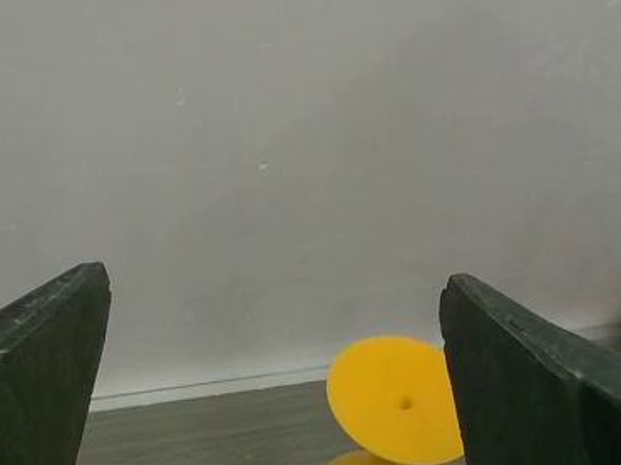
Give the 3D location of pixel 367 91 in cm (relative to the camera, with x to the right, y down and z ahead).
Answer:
(4.4, -11.1, 51.0)

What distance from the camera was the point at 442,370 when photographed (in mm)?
331

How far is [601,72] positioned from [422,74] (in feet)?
0.573

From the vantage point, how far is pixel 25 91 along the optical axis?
425 mm

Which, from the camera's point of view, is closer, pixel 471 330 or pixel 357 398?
pixel 471 330

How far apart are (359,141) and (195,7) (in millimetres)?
176

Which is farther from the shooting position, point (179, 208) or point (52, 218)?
point (179, 208)

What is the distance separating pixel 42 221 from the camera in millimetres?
487

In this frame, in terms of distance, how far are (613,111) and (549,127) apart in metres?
0.066

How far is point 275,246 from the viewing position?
22.63 inches

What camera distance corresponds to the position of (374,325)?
0.679 m

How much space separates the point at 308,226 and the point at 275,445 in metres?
0.198

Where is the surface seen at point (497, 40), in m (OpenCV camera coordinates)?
(0.148, -0.152, 0.519)

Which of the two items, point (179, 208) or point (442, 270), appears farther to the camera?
point (442, 270)

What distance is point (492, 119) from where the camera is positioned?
0.566m

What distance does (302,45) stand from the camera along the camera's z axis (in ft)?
1.539

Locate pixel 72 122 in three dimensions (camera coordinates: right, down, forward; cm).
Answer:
(-16.7, -7.7, 44.9)

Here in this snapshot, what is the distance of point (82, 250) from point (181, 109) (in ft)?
0.467

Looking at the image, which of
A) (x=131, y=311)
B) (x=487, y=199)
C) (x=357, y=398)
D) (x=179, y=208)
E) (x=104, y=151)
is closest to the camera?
(x=357, y=398)

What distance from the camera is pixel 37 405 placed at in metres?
0.107

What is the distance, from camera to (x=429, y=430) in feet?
0.985

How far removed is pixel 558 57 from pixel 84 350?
515mm

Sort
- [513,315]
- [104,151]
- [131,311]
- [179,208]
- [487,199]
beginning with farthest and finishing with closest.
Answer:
[487,199]
[131,311]
[179,208]
[104,151]
[513,315]
